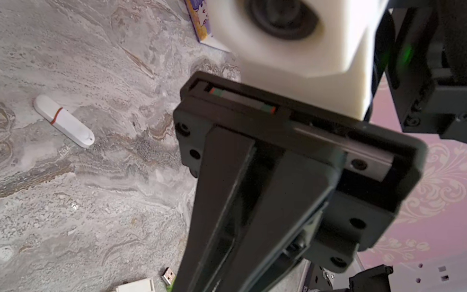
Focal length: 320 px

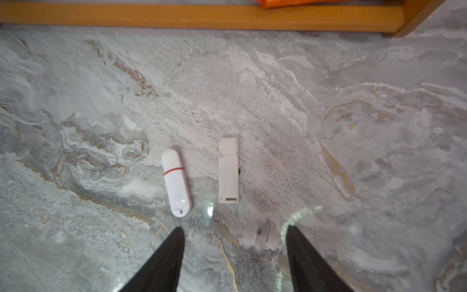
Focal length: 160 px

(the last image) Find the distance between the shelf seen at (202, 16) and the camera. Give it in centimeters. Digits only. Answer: 16.8
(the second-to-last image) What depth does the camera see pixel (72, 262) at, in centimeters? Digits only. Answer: 23.5
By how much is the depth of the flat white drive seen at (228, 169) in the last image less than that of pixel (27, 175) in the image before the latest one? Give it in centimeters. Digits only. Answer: 8.3
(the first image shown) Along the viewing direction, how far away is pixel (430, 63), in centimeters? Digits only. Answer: 17.9
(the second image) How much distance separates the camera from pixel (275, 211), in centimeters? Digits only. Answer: 14.6
